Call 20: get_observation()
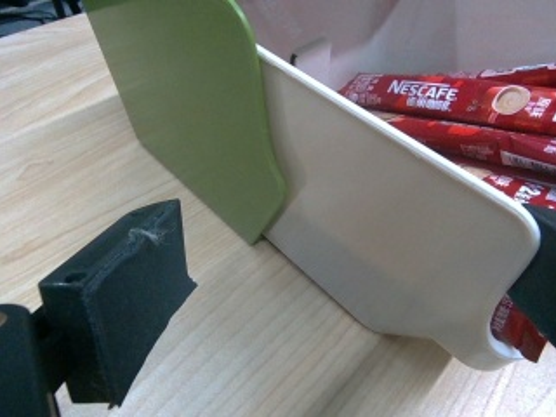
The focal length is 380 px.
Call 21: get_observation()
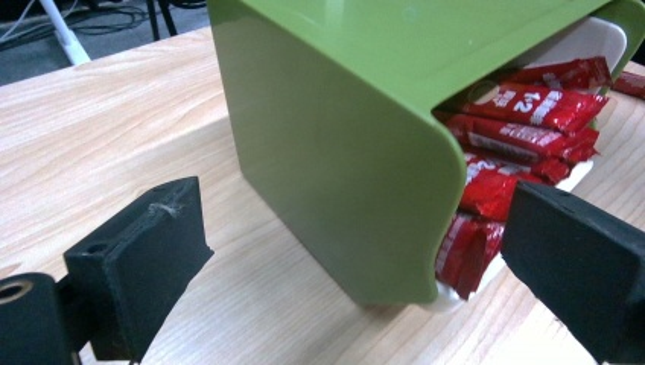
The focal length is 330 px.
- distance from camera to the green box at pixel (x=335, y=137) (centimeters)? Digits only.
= 11.6
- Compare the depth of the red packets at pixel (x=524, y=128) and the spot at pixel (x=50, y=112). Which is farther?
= spot at pixel (x=50, y=112)
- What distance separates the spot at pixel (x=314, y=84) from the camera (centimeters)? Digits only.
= 11.2
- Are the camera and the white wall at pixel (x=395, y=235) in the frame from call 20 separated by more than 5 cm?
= Yes.
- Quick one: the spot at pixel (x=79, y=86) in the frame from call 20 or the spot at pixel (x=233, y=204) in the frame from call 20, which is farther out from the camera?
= spot at pixel (x=79, y=86) in the frame from call 20
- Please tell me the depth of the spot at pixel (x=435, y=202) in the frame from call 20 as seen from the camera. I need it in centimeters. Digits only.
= 8.0
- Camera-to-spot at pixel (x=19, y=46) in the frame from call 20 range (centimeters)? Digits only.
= 35.4
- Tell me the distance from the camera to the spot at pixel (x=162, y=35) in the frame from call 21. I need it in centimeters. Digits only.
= 153.3
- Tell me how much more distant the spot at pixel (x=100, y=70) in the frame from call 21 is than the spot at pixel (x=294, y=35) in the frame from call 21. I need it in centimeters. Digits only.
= 20.1
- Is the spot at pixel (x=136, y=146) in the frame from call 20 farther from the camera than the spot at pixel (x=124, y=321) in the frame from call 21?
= Yes.
